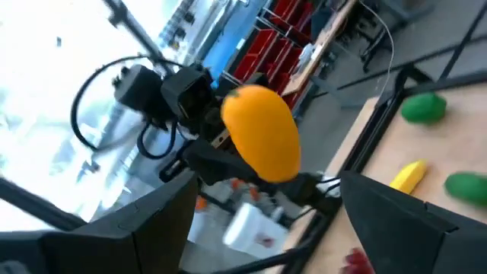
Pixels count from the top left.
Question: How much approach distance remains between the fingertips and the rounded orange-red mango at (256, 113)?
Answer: about 0.089m

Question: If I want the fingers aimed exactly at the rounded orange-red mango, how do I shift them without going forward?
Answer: left: 0.002m, then up: 0.008m

